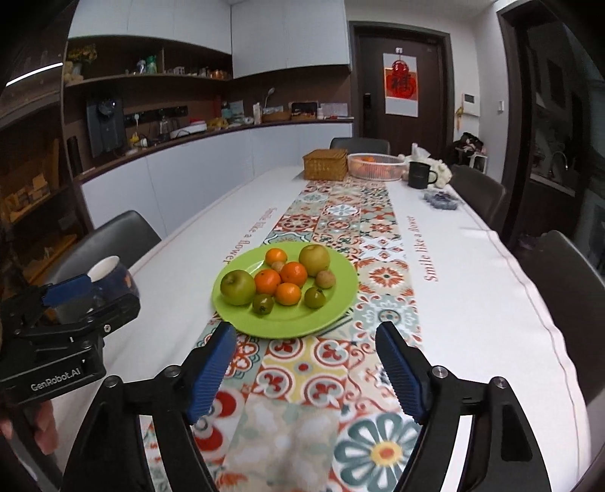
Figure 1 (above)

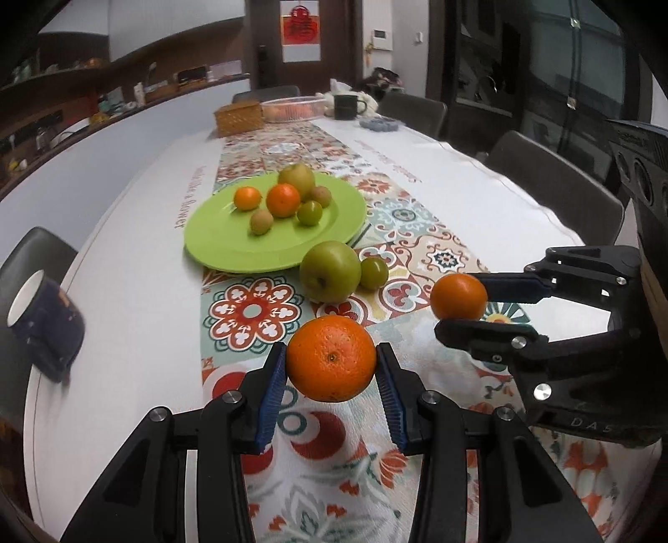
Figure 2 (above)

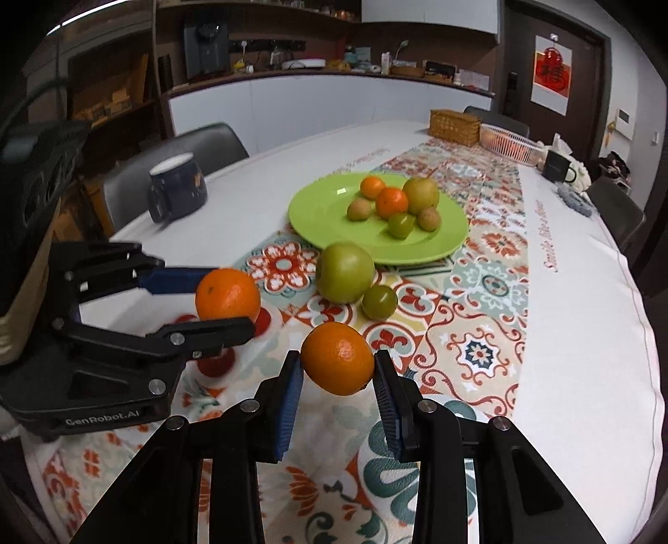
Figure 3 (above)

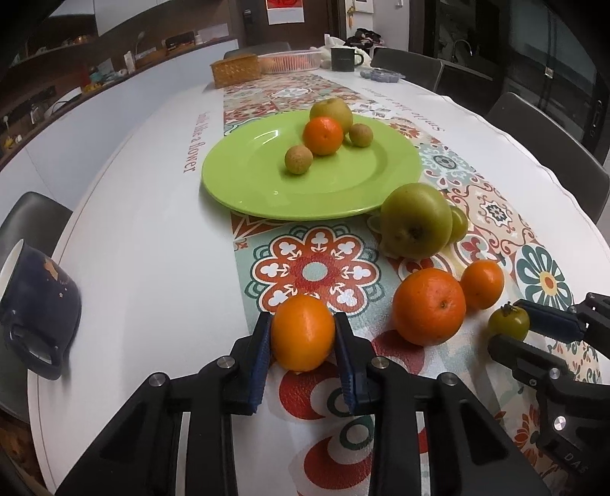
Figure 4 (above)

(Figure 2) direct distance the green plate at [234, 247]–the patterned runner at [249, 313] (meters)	0.092
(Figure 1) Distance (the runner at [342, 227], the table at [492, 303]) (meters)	0.357
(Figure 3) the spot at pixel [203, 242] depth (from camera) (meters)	0.291
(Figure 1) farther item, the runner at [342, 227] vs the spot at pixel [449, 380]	runner at [342, 227]
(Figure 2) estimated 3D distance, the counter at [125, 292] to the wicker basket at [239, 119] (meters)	0.709
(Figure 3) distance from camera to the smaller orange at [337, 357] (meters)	0.103
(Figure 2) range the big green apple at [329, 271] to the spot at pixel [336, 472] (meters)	0.138
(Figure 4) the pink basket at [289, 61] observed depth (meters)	0.597
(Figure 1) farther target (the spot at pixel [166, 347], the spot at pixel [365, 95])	spot at pixel [365, 95]
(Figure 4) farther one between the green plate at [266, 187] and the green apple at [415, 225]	green plate
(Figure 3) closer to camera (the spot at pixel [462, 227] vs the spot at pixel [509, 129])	spot at pixel [462, 227]
